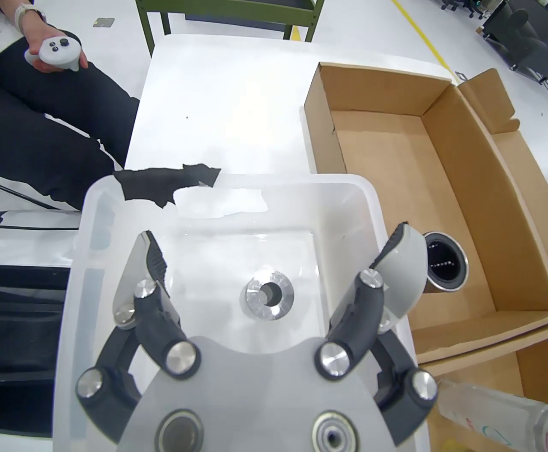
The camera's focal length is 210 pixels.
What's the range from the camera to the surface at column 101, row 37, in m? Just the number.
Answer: 1.183
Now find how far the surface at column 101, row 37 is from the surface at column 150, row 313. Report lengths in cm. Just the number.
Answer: 190.2
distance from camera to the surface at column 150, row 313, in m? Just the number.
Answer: 0.074
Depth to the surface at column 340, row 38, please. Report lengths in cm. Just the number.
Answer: 154.3
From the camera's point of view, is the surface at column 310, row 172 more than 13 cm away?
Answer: yes
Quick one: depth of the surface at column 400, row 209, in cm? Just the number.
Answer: 25.7
